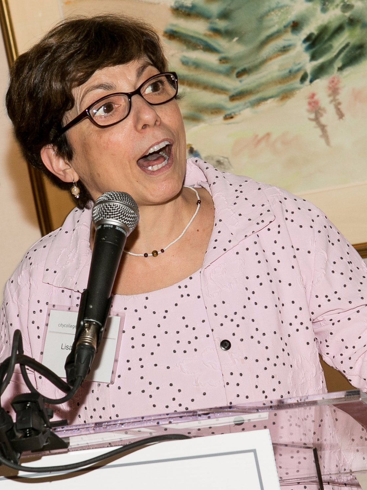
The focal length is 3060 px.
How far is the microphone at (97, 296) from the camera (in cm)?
340.3
